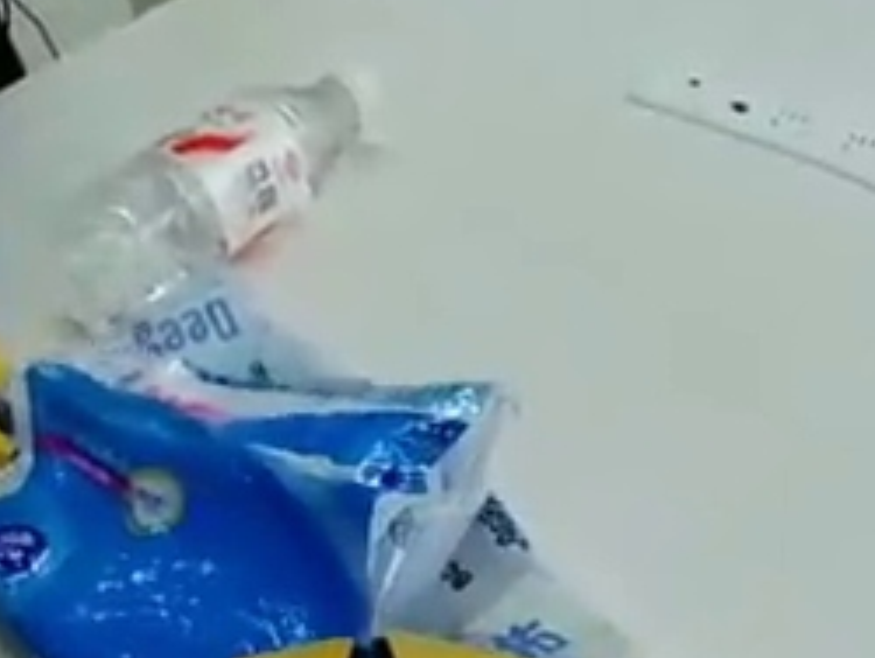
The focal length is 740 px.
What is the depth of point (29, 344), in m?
0.309
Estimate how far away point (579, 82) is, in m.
0.393
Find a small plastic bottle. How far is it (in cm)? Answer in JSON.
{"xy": [232, 173], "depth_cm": 29.4}
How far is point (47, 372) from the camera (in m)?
0.192
